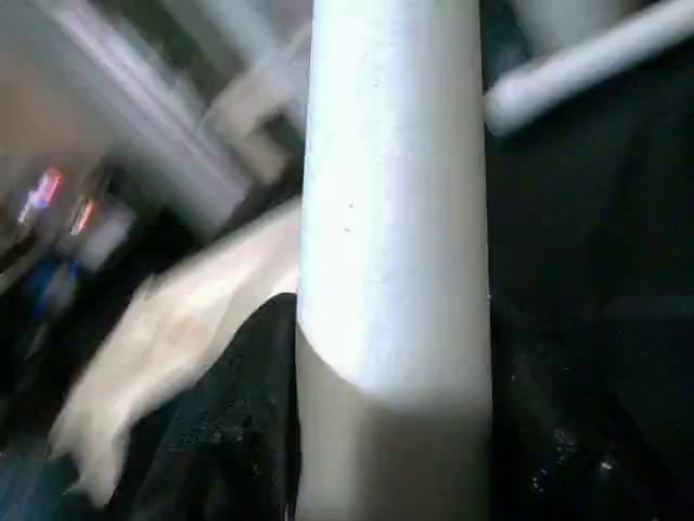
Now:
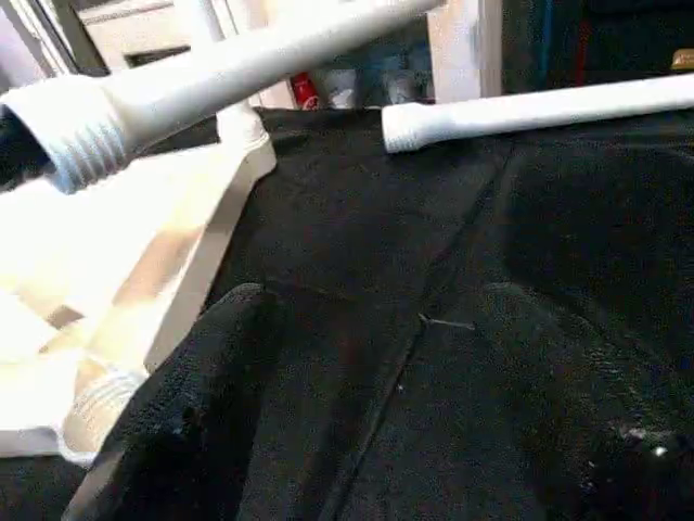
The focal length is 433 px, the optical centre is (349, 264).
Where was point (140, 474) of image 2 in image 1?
on the gripper
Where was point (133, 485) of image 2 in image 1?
on the gripper
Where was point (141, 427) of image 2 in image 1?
on the gripper
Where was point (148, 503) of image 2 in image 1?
on the gripper
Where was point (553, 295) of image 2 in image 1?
out of view
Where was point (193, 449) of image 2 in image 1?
on the gripper
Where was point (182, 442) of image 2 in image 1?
on the gripper
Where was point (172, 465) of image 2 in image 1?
on the gripper
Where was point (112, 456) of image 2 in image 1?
on the gripper
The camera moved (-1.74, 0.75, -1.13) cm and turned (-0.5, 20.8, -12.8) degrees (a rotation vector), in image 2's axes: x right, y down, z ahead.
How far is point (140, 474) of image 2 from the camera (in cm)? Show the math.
In image 1: it moves with the camera, so can't triangulate
Depth by eye ≈ 5.7 cm
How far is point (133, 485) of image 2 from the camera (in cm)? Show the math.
In image 1: it moves with the camera, so can't triangulate
Depth by eye ≈ 5.6 cm
